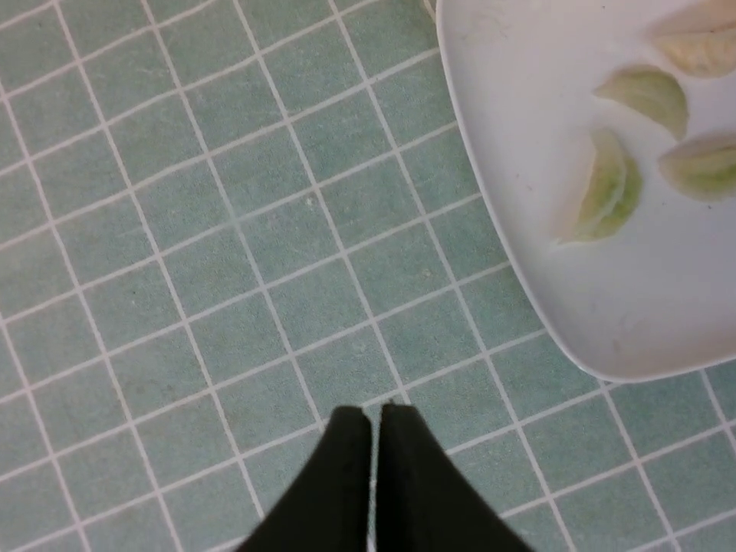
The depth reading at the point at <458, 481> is 8.9 centimeters.
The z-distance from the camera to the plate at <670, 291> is 35.4 centimeters.
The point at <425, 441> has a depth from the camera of 10.0 centimeters.
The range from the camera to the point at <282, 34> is 38.0 centimeters.
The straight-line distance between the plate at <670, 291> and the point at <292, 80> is 22.7 centimeters.
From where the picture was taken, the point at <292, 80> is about 37.9 centimeters away.
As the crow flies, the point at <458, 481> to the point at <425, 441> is 1.2 centimeters.
